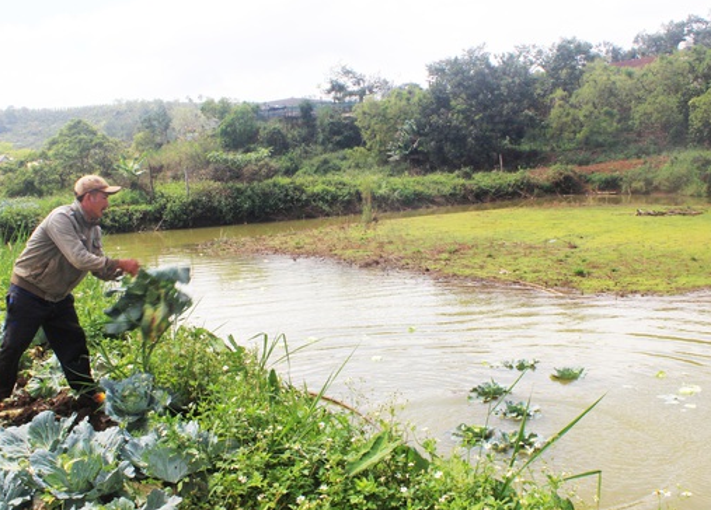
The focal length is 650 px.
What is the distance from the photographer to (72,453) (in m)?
2.67

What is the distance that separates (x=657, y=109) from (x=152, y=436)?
3458 centimetres

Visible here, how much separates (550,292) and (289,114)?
3933 cm

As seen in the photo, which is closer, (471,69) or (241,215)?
(241,215)

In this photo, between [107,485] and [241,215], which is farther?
[241,215]

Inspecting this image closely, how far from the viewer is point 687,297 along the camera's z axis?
8.78 meters

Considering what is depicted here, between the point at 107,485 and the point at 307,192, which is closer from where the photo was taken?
the point at 107,485

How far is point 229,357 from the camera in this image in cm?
416

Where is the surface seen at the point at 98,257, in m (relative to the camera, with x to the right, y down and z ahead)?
(-1.53, 0.01, 3.82)

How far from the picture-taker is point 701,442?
4.32m

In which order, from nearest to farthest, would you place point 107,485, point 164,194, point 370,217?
1. point 107,485
2. point 370,217
3. point 164,194

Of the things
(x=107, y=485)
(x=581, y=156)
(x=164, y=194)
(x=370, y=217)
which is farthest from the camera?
(x=581, y=156)

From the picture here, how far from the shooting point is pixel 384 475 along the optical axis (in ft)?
9.11

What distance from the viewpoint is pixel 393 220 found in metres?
21.9

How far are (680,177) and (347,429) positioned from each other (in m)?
28.2

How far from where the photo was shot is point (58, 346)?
3925 mm

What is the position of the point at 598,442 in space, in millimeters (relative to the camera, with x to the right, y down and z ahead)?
(1612, 1242, 4394)

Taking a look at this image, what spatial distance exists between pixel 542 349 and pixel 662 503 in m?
3.08

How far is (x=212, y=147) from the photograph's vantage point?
3536 cm

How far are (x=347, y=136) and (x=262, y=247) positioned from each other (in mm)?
25061

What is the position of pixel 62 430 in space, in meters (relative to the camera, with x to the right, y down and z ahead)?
(-1.33, 0.80, 2.92)

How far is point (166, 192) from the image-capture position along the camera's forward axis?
24.9m

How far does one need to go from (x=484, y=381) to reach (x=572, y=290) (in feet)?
14.2
